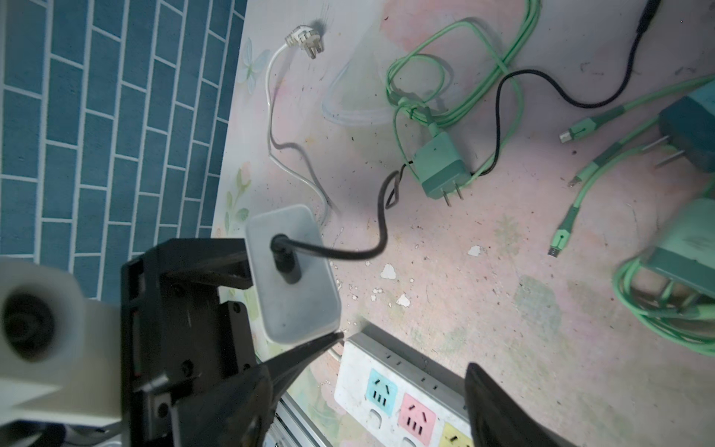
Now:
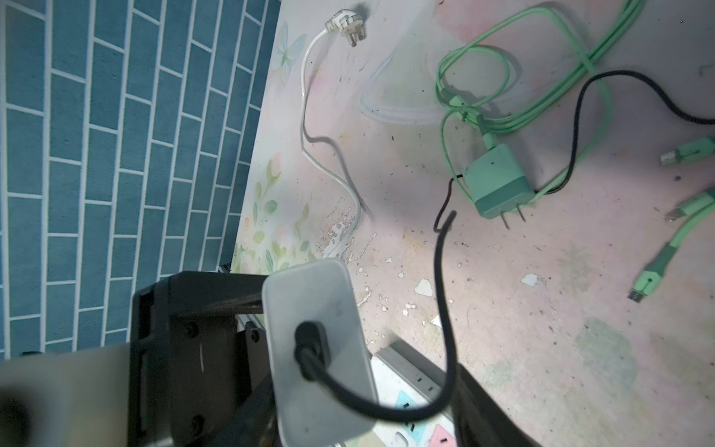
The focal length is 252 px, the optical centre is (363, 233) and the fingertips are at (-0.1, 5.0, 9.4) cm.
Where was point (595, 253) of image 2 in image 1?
[522, 221]
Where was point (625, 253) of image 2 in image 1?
[543, 217]
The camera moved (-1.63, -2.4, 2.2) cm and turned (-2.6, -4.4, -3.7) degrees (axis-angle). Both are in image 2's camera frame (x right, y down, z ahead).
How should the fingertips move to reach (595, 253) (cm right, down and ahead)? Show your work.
In image 1: (522, 221)
Lens distortion: small
Without the rotation = (522, 221) rotated by (2.6, 4.4, 3.7) degrees = (552, 220)
Disparity in x = 552 − 595 = -43 px
Pixels from centre = 552 − 363 = 189 px
Depth = (focal length × move right − pixels from centre × move ahead) / disparity = (252 × (-1.63) − 189 × 2.2) / (-43) = (-410.76 − 415.8) / (-43) = -826.56 / (-43) = 19.2 cm
Right of the camera ≈ 17.7 cm
Down from the camera ≈ 1.3 cm
From the fingertips = (right, down, depth) − fingertips = (17.7, 1.3, 19.2) − (-0.1, 5.0, 9.4) = (17.8, -3.7, 9.8) cm
Is that point where the fingertips would close? no
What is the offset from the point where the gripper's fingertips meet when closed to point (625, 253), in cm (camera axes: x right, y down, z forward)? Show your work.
In image 1: (543, 217)
Lens distortion: small
Without the rotation = (543, 217) rotated by (2.6, 4.4, 3.7) degrees = (576, 217)
Disparity in x = 576 − 625 = -49 px
Pixels from centre = 576 − 363 = 213 px
Depth = (focal length × move right − pixels from centre × move ahead) / disparity = (252 × (-1.63) − 213 × 2.2) / (-49) = (-410.76 − 468.6) / (-49) = -879.36 / (-49) = 17.9 cm
Right of the camera ≈ 18.7 cm
Down from the camera ≈ 1.2 cm
From the fingertips = (right, down, depth) − fingertips = (18.7, 1.2, 17.9) − (-0.1, 5.0, 9.4) = (18.8, -3.8, 8.5) cm
Is that point where the fingertips would close? no
